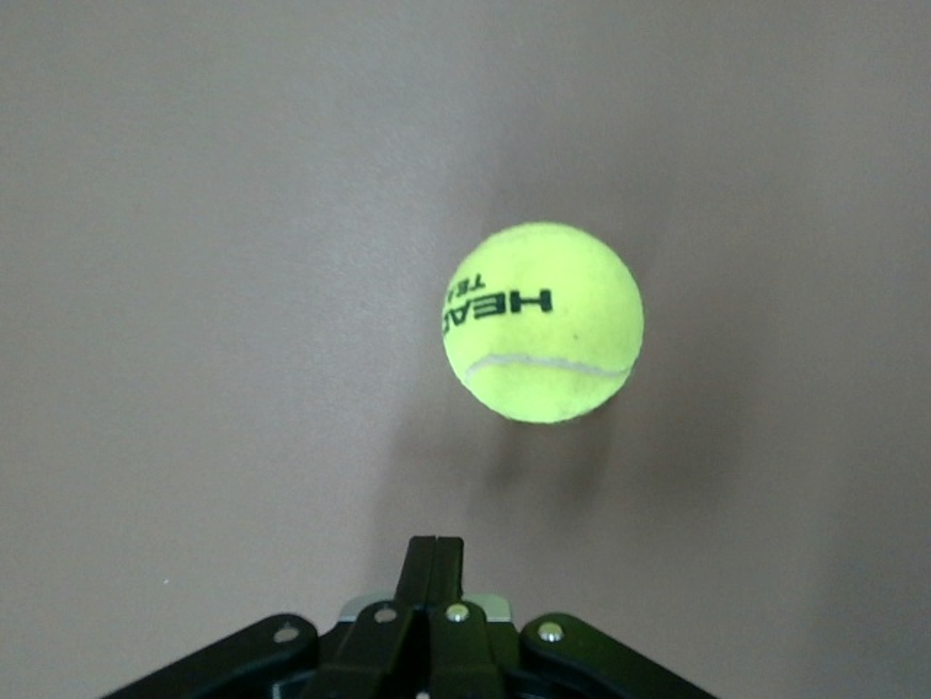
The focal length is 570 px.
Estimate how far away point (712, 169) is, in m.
0.213
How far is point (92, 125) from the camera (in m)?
0.219
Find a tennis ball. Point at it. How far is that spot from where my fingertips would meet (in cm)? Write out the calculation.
Where the fingertips would meet: at (434, 569), depth: about 16.4 cm
Tennis ball: at (544, 306), depth: about 16.1 cm
Ahead = object depth - fingertip depth = 16.1 - 16.4 = -0.3 cm
Right of the fingertips: about 3.2 cm
Down from the fingertips: about -7.6 cm
Straight-line distance = sqrt(ahead^2 + right^2 + down^2) = sqrt((-0.3)^2 + 3.2^2 + (-7.6)^2) = 8.3 cm
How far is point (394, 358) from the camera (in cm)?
22.3
